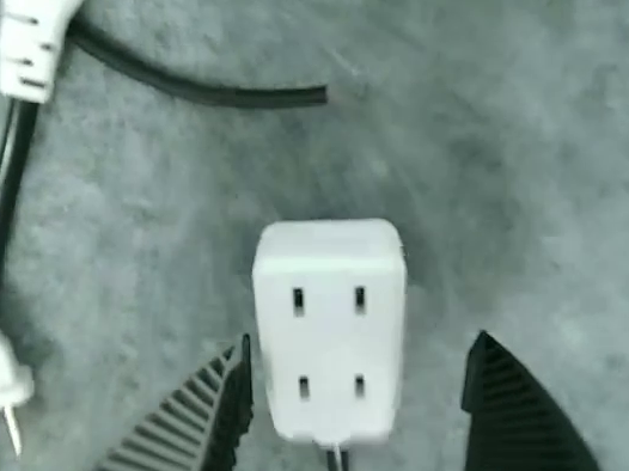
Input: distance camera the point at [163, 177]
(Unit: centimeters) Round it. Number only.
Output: 12
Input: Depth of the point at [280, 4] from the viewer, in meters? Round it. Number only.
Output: 0.11
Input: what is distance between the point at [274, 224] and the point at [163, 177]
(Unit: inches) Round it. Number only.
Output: 1
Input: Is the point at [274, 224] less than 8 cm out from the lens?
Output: No.
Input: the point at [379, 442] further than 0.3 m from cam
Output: No.
